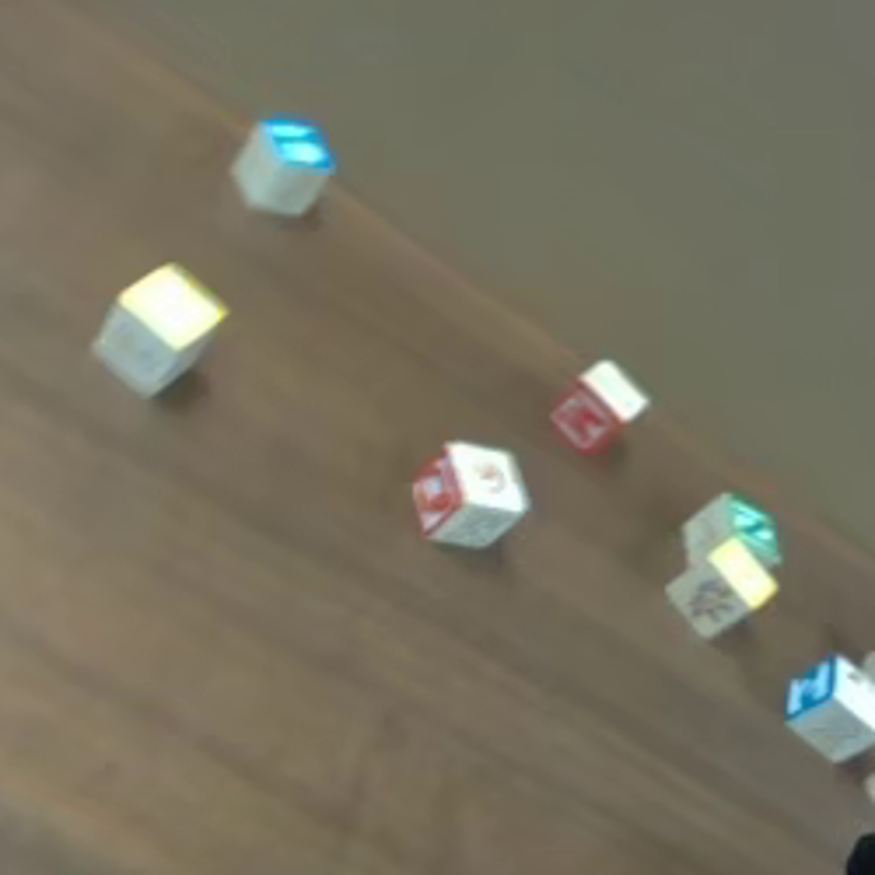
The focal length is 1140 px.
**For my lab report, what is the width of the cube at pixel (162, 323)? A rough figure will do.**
5 cm

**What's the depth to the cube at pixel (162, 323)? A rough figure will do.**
41 cm

